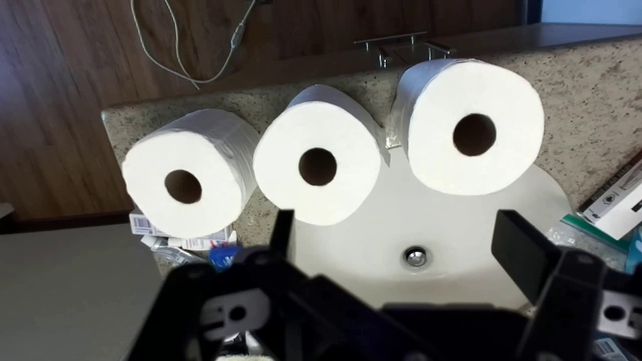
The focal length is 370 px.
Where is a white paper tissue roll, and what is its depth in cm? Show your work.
Location: (188, 176)
Opposite edges: (141, 209), (259, 135)
Span in pixels = √((259 - 141)² + (209 - 135)²) = 139 px
True span ≈ 16.7 cm
Distance = focal length · true span / span in pixels = 370 · 16.7 / 139 = 44.5 cm
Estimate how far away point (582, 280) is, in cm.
10.0
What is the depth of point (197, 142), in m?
0.385
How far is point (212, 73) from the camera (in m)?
1.356
